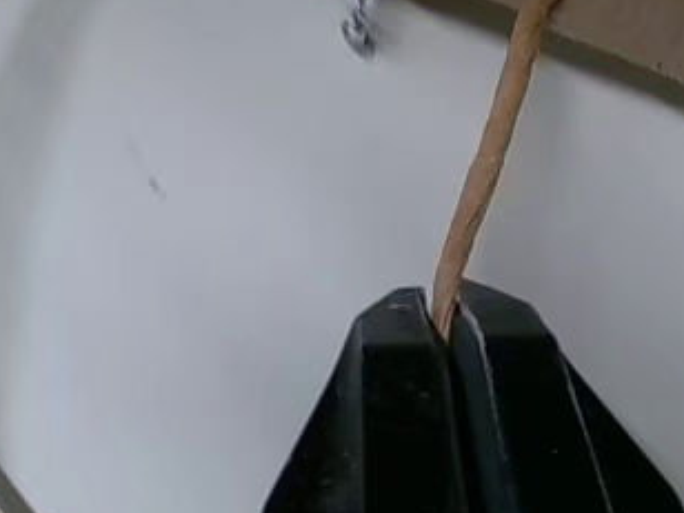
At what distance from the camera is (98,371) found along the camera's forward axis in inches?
4.19

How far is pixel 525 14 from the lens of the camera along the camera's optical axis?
0.355 ft

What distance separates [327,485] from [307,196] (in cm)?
5.3

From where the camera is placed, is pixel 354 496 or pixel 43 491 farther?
pixel 43 491

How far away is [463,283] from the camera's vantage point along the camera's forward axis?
90 mm

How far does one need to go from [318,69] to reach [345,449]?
0.066m

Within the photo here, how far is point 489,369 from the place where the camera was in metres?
0.074

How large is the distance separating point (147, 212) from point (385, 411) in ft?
0.182

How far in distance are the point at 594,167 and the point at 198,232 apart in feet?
0.170

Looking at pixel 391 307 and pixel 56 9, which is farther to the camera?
pixel 56 9

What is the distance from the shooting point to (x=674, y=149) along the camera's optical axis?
0.368ft

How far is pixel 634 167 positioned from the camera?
4.40 inches

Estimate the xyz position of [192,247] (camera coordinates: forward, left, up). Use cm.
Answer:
(11.3, 1.9, 0.1)

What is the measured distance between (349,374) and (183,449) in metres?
0.033

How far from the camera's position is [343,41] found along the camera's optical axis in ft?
0.399

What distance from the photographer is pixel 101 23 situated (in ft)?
0.417

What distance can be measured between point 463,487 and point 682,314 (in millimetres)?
51

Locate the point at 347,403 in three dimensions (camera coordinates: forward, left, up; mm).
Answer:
(73, 0, -12)

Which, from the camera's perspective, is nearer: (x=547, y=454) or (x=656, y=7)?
(x=547, y=454)

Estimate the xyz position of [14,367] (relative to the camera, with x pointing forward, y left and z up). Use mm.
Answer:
(107, 40, -13)

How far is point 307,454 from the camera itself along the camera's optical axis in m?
0.071
